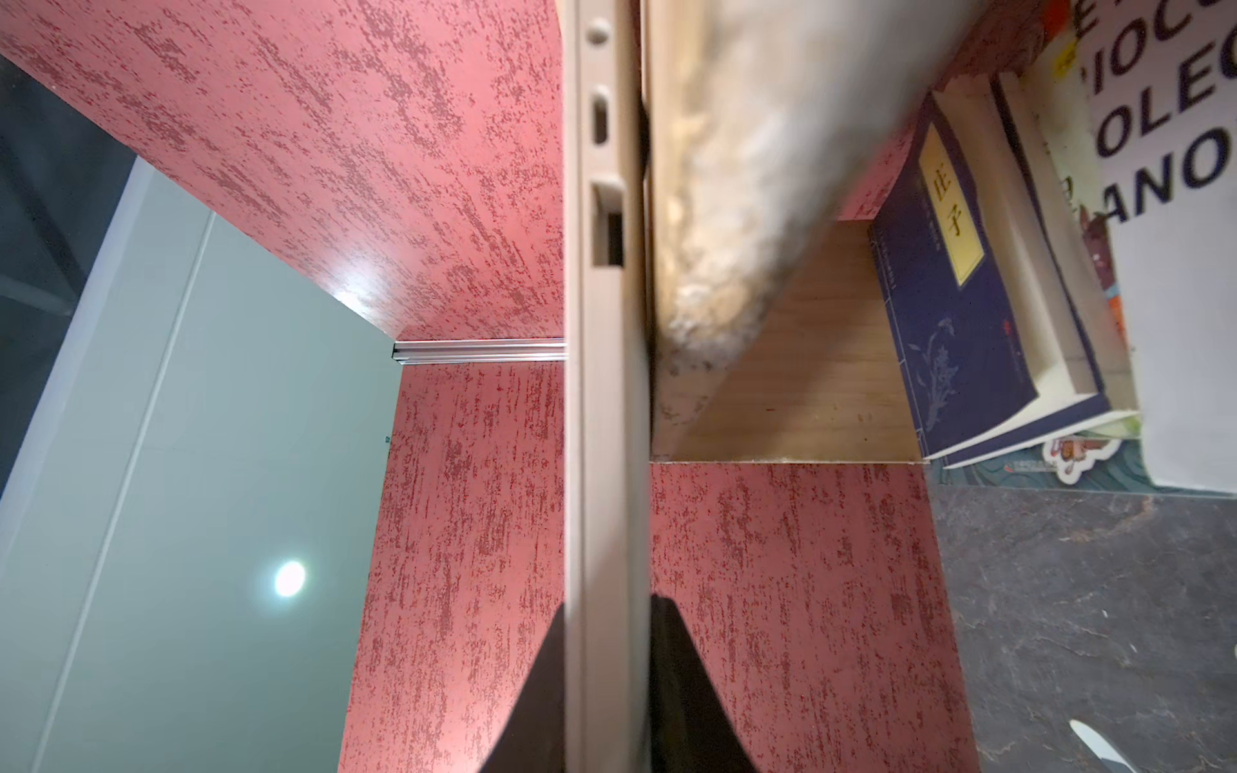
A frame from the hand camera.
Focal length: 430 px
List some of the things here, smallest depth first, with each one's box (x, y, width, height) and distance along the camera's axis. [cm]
- dark blue book: [944, 76, 190, 391], 21.1 cm
- teal book: [928, 437, 301, 61], 21.5 cm
- dark blue book: [872, 96, 165, 362], 25.0 cm

